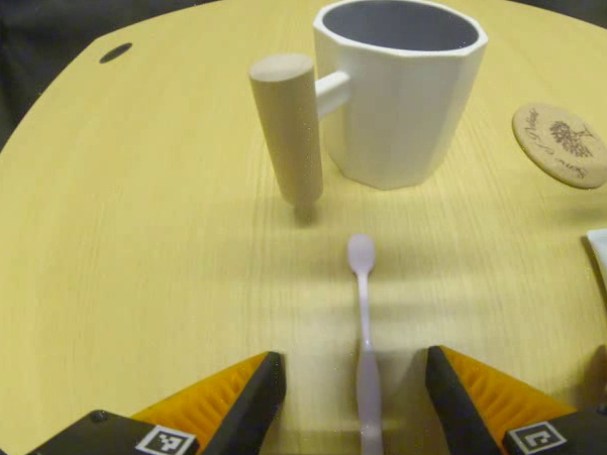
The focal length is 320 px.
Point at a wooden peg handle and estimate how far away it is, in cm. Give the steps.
Location: (291, 127)
Edges: (266, 142), (319, 134)
Apparent span = √((319 − 266)² + (142 − 134)²) = 54 px
Physical span ≈ 2.2 cm
Depth = focal length × physical span / apparent span = 320 × 2.2 / 54 = 13.0 cm
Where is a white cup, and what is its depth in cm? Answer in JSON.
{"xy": [402, 91], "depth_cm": 13.0}
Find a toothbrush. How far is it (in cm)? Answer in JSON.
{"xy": [366, 360], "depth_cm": 15.1}
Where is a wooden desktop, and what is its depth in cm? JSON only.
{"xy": [121, 238], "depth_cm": 19.7}
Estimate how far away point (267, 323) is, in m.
0.167
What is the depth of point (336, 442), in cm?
13.3
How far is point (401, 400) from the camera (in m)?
0.144
